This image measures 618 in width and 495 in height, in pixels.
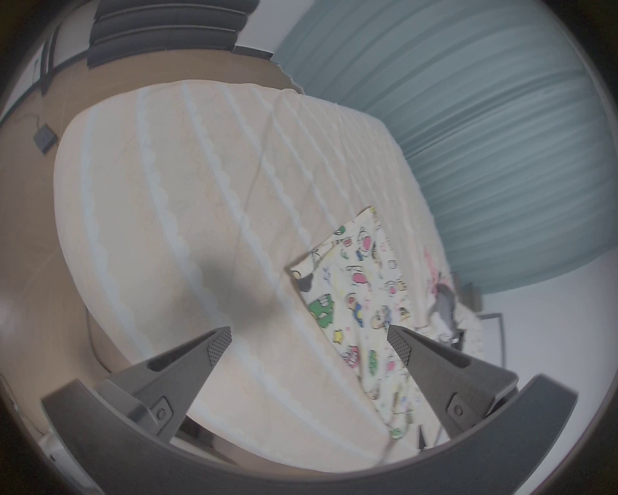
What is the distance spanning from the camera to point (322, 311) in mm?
208

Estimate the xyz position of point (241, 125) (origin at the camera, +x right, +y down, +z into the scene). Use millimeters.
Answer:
(-108, -197, 223)

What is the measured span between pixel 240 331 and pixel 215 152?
0.727 ft

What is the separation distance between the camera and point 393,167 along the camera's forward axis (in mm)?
678

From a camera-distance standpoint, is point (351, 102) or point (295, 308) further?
point (351, 102)

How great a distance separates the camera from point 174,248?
13.6 centimetres

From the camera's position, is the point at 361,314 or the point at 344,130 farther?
the point at 344,130

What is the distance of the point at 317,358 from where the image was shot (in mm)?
204

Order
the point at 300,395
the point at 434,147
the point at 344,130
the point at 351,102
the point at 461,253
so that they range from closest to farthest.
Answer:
the point at 300,395 < the point at 344,130 < the point at 434,147 < the point at 351,102 < the point at 461,253

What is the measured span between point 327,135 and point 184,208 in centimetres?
38.3

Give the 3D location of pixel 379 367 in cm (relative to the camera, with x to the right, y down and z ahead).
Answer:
(13.9, 23.4, 26.7)

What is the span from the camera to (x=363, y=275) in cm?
29.4

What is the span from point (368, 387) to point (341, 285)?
20.8cm

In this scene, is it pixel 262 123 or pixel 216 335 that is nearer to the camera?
pixel 216 335

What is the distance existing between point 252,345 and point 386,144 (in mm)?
1002

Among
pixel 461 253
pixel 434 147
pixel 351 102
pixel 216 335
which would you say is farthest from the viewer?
pixel 461 253

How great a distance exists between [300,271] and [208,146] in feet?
0.673

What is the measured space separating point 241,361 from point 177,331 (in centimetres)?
7.1

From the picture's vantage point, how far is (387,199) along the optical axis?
0.502 meters

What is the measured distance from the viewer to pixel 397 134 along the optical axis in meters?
1.076

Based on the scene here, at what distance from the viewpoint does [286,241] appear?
0.735 feet

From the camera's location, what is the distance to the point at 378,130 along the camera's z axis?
2.513ft

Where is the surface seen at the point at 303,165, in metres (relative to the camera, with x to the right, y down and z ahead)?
(-0.009, -0.151, 0.288)
